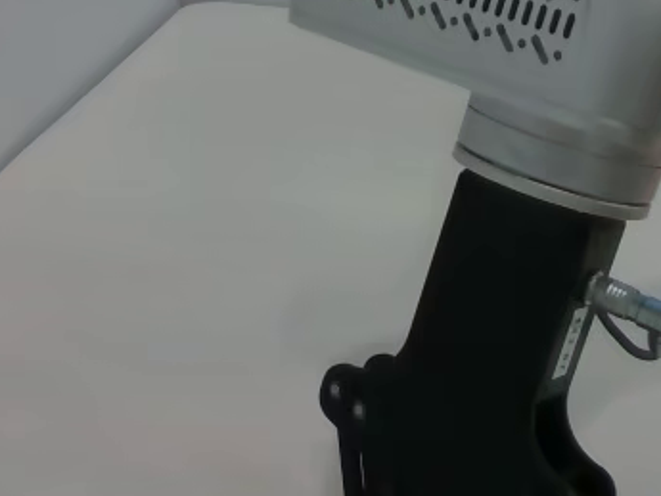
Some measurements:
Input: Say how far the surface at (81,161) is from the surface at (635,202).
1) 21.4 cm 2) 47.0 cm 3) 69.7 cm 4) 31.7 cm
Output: 2
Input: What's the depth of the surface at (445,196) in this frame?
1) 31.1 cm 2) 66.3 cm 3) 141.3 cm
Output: 2
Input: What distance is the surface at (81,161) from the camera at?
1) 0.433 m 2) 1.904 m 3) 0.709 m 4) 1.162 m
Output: 3
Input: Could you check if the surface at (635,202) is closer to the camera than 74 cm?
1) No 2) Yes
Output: 2
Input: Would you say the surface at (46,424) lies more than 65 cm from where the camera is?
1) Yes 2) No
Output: 2
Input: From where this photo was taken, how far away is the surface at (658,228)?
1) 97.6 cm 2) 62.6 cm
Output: 2
